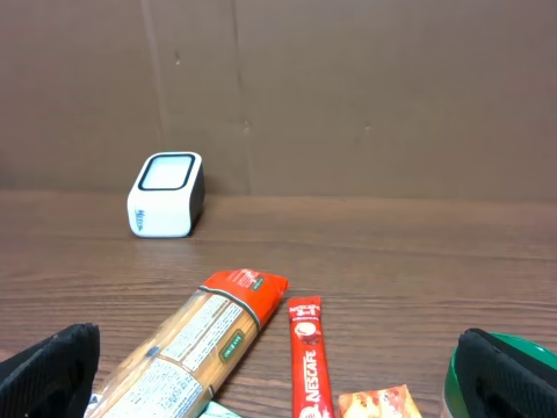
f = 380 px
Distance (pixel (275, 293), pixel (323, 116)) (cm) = 31.6
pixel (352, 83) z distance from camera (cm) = 55.2
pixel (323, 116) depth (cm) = 58.1
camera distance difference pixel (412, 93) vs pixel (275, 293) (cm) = 17.2
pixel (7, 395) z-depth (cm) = 6.5
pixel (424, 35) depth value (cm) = 50.9
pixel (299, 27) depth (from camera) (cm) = 53.4
